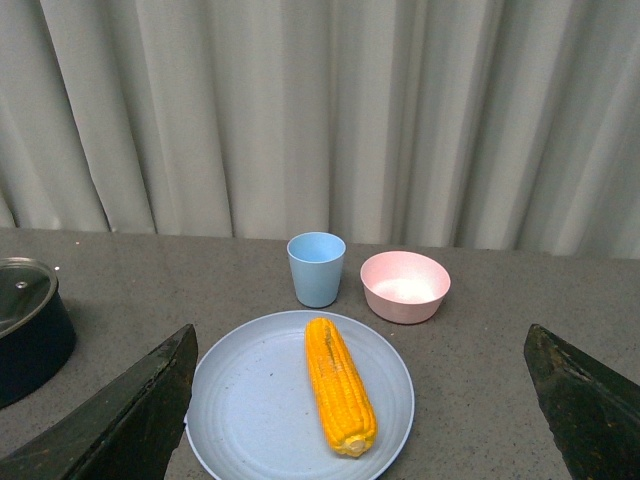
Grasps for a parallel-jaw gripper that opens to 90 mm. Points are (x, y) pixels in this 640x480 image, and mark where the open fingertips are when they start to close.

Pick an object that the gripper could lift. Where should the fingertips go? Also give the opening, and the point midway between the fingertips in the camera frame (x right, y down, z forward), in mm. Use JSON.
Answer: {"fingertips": [[285, 277], [349, 273]], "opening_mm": 85, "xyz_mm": [-3, 40, 523]}

